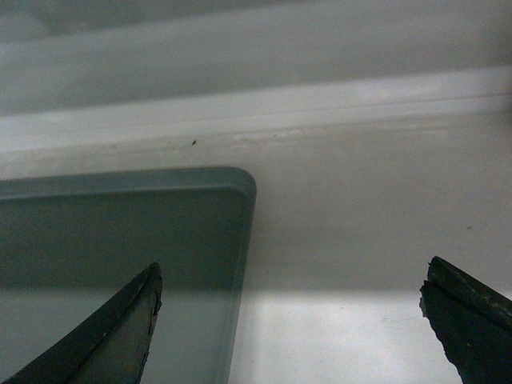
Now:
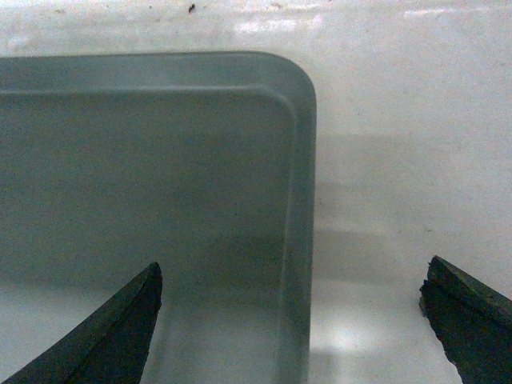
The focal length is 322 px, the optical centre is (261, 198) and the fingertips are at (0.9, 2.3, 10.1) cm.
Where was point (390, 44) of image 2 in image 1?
[306, 158]
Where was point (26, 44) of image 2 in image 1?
[92, 166]
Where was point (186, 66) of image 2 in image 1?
[186, 175]
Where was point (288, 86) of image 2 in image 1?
[243, 182]
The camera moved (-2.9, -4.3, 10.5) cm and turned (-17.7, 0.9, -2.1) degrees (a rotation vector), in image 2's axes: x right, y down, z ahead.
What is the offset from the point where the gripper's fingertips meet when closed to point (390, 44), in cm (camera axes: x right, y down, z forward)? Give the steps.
Same point in image 1: (306, 158)
Lens distortion: small
Corrected for the turn = (306, 158) rotated by (17.7, -0.9, 2.1) degrees = (308, 51)
Parallax in x = 308 − 390 = -82 px
Pixels from centre = 308 − 261 = 47 px
Depth = (focal length × move right − pixels from centre × move ahead) ÷ parallax = (322 × (-2.9) − 47 × 10.5) ÷ (-82) = (-933.8 − 493.5) ÷ (-82) = -1427.3 ÷ (-82) = 17.4 cm
Right of the camera ≈ 7.0 cm
Down from the camera ≈ -8.5 cm
From the fingertips = (right, down, depth) − fingertips = (7.0, -8.5, 17.4) − (0.9, 2.3, 10.1) = (6.1, -10.8, 7.3) cm
Between the fingers? no
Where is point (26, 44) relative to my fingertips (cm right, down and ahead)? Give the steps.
Same point in image 1: (92, 166)
Lens distortion: small
Corrected for the turn = (92, 166) rotated by (17.7, -0.9, 2.1) degrees = (74, 51)
Parallax in x = 74 − 26 = 48 px
Pixels from centre = 74 − 261 = -187 px
Depth = (focal length × move right − pixels from centre × move ahead) ÷ parallax = (322 × (-2.9) − (-187) × 10.5) ÷ 48 = (-933.8 − (-1963.5)) ÷ 48 = 1029.7 ÷ 48 = 21.5 cm
Right of the camera ≈ -15.8 cm
Down from the camera ≈ -10.4 cm
From the fingertips = (right, down, depth) − fingertips = (-15.8, -10.4, 21.5) − (0.9, 2.3, 10.1) = (-16.7, -12.7, 11.4) cm
Between the fingers? no
